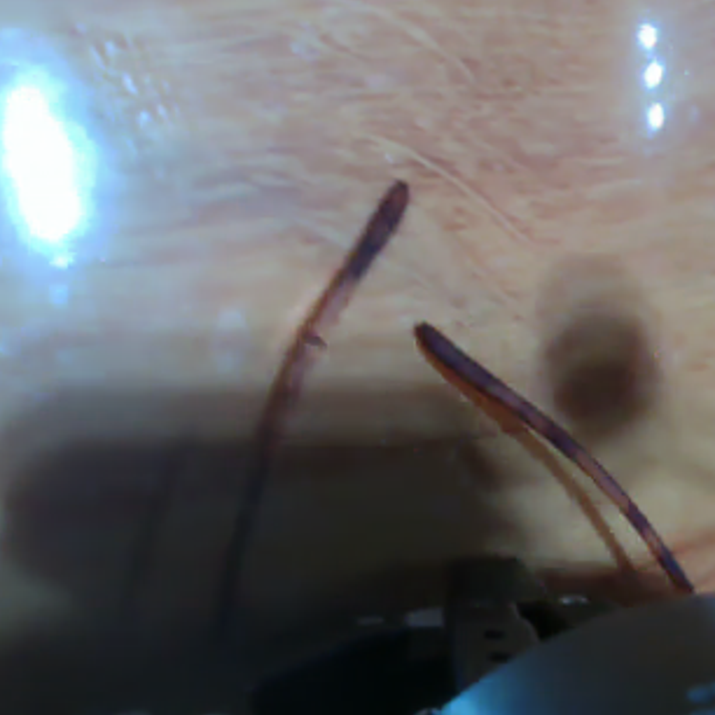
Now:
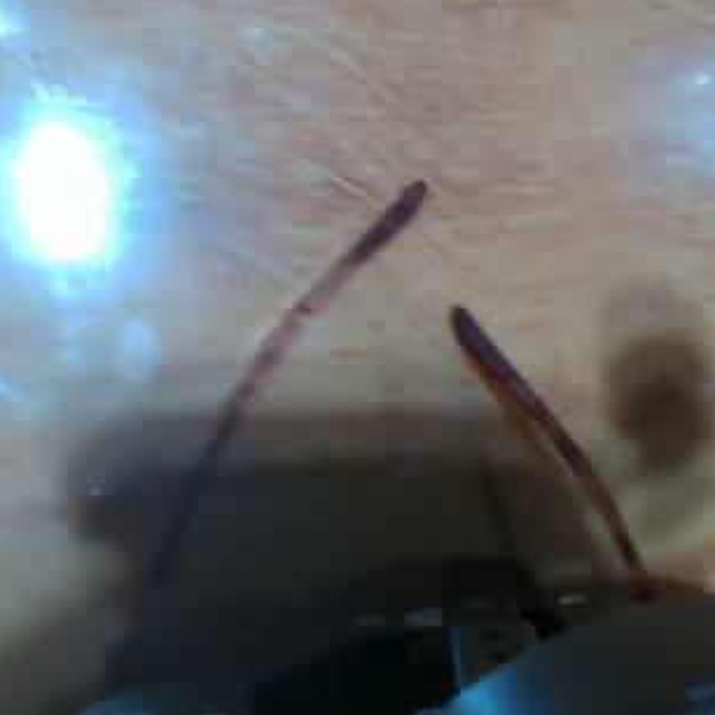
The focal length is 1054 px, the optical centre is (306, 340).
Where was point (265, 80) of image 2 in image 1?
[345, 61]
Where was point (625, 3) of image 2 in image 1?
out of view
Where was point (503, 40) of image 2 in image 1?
[575, 13]
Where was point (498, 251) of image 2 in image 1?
[575, 223]
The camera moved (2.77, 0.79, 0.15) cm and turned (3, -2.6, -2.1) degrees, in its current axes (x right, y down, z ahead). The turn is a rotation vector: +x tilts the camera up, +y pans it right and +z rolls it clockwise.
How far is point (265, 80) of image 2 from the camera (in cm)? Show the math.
Same point in image 1: (345, 61)
Lens distortion: small
Without the rotation = (345, 61) rotated by (-3, 2.6, 2.1) degrees = (401, 121)
Parallax in x = 401 - 265 = 136 px
Pixels from centre = 401 - 306 = 95 px
Depth = (focal length * move right - pixels from centre * move ahead) / parallax = (1054 * 2.77 - 95 * 0.15) / 136 = (2919.58 - 14.25) / 136 = 2905.33 / 136 = 21.4 cm
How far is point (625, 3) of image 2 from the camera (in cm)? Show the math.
Same point in image 1: out of view, so can't triangulate
Depth ~ 22.6 cm
